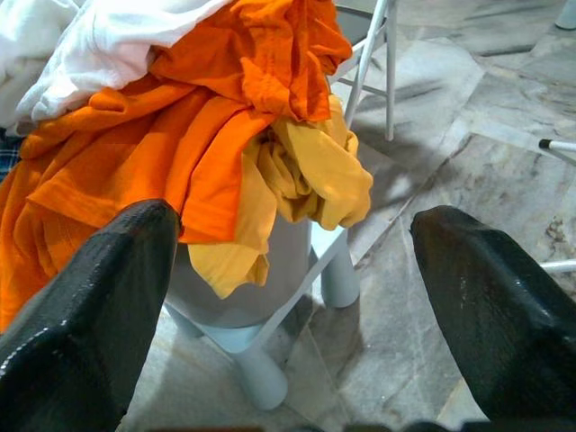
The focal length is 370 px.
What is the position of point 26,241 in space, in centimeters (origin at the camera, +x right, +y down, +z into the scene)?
(-19.7, 2.0, 27.6)

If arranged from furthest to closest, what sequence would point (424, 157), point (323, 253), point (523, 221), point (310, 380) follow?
point (424, 157)
point (523, 221)
point (310, 380)
point (323, 253)

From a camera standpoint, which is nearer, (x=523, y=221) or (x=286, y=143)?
(x=286, y=143)

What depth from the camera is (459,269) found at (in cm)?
7.8

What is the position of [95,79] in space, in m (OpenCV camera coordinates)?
(-0.136, -0.096, 0.258)

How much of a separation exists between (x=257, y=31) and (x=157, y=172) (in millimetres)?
123

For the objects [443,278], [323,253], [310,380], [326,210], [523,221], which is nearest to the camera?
[443,278]

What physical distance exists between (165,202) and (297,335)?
0.772m

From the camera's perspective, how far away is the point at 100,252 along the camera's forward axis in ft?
0.226

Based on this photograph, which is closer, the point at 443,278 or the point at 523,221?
the point at 443,278

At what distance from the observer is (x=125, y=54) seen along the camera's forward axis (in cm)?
24.9

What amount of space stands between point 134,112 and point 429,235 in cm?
23.2

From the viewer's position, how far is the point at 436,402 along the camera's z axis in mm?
702

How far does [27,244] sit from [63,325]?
274 millimetres

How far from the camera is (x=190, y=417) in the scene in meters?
0.737

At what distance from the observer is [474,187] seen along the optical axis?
1.014 m

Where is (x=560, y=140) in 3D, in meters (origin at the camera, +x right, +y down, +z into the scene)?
(0.812, -0.223, 1.080)

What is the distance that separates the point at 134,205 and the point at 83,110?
0.203 meters

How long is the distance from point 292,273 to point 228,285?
0.804ft

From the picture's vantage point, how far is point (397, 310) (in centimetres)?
82.4

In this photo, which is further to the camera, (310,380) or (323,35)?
(310,380)

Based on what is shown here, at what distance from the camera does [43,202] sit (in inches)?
10.28

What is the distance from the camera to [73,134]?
10.71 inches
